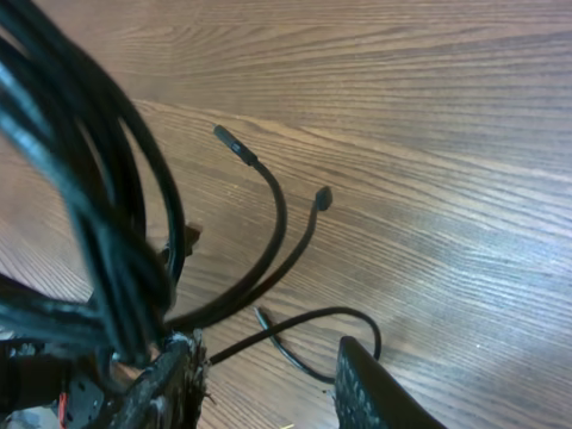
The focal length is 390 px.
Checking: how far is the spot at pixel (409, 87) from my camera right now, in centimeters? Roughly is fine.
37 centimeters
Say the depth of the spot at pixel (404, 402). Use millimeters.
63 millimeters
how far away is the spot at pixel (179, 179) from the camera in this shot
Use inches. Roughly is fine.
20 inches
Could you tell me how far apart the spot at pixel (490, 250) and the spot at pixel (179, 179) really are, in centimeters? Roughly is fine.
36 centimeters
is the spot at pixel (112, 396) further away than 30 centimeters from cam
yes
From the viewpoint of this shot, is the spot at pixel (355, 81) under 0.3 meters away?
no
